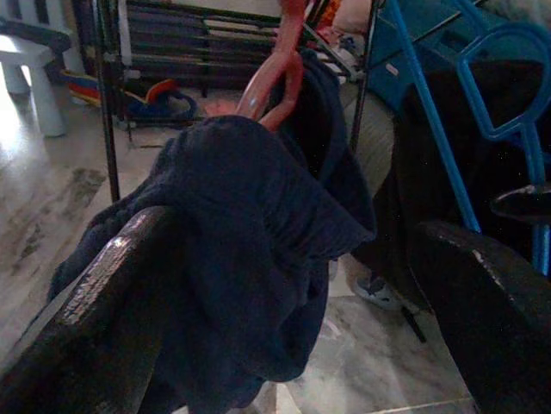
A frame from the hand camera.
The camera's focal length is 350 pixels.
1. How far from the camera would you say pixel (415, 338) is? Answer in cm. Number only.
92.8
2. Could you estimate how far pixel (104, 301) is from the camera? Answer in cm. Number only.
6.1
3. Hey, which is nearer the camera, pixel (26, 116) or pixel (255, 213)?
pixel (255, 213)
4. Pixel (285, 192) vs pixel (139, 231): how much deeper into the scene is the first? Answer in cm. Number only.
5.3
